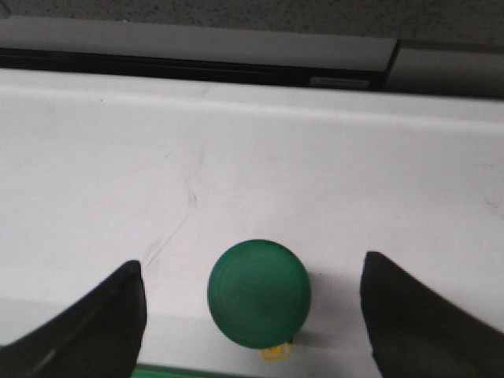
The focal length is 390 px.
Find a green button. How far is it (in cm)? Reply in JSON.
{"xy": [260, 295], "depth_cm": 13.9}
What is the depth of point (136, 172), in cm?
24.6
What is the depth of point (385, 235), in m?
0.221
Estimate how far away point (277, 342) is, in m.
0.135
